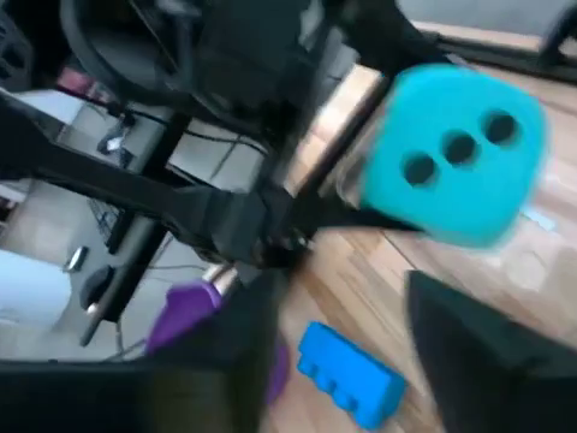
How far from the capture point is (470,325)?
0.232 ft

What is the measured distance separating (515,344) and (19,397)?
68 millimetres

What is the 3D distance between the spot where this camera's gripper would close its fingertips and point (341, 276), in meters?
0.390

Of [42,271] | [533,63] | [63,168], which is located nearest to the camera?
[533,63]

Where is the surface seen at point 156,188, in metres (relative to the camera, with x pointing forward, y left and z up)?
(0.466, 0.154, 0.033)

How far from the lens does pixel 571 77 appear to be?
35.7cm

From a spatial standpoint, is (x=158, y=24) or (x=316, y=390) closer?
(x=158, y=24)

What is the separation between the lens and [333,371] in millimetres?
402

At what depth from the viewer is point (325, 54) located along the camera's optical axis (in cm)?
21.1

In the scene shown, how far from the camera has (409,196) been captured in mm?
182

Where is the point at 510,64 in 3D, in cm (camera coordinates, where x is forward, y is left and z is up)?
(41.0, -24.0, 16.5)

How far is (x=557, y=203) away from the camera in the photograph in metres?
0.334

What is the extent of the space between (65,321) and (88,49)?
4320 millimetres

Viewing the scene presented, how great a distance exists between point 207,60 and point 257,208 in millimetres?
67

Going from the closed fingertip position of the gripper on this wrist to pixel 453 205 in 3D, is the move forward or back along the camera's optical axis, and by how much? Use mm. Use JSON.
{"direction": "forward", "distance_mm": 70}

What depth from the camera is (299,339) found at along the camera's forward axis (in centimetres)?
49.9

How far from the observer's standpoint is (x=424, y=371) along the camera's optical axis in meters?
0.091

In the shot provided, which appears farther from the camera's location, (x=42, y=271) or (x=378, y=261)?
(x=42, y=271)

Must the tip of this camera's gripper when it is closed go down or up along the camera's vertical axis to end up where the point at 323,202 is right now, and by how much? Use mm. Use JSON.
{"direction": "up", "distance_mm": 26}

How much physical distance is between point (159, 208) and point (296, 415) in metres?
0.289

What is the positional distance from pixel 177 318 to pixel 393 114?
41.4 centimetres

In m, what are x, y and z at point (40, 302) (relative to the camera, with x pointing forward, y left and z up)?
(3.928, 2.434, -0.845)

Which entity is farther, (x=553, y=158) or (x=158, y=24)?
(x=553, y=158)

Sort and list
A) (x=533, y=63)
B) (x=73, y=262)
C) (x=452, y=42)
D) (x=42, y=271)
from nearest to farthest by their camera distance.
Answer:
(x=533, y=63), (x=452, y=42), (x=73, y=262), (x=42, y=271)

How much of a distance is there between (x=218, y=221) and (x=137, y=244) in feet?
1.605

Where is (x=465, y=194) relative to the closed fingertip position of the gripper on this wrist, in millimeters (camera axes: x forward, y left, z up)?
(69, -66, 30)

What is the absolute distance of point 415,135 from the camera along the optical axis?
0.183m
